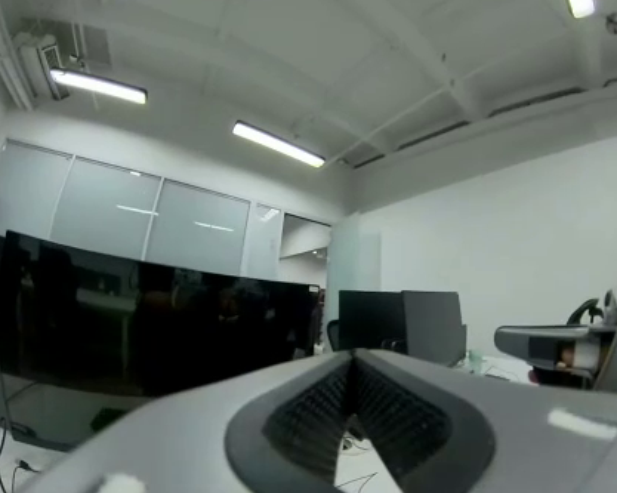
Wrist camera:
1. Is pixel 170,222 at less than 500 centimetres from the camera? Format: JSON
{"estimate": true}
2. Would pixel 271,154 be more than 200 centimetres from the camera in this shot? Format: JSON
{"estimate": true}
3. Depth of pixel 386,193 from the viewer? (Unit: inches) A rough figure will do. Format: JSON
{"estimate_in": 126}
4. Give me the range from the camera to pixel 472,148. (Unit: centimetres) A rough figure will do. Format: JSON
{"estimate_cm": 211}
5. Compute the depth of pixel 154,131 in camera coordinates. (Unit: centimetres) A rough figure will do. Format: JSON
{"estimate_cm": 242}
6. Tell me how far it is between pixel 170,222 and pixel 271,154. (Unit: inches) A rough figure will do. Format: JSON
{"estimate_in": 67}
